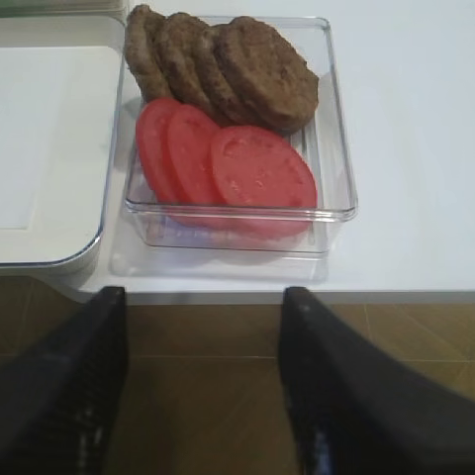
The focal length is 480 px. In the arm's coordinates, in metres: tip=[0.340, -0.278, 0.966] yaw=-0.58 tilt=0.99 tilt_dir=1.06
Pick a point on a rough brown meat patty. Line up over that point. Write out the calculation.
Rough brown meat patty: pixel (263, 68)
Where the gripper would land: (230, 442)
Offset right in the picture ≈ 0.030 m
Offset up in the picture ≈ 0.233 m
Picture right, in the arm's axes = (cos(yaw), sin(yaw)) = (cos(-0.58), sin(-0.58)) = (0.836, -0.548)
Picture up, in the arm's axes = (-sin(yaw), cos(yaw)) = (0.548, 0.836)
Move = offset right * picture right + offset up * picture up = 0.030 * (0.836, -0.548) + 0.233 * (0.548, 0.836) = (0.153, 0.178) m
Target = tip + move = (0.340, -0.278) + (0.153, 0.178) = (0.493, -0.100) m
Distance to move = sqrt(0.153^2 + 0.178^2) = 0.235 m
Lined up to begin with (within 0.02 m)? 0.235 >= 0.02, so no
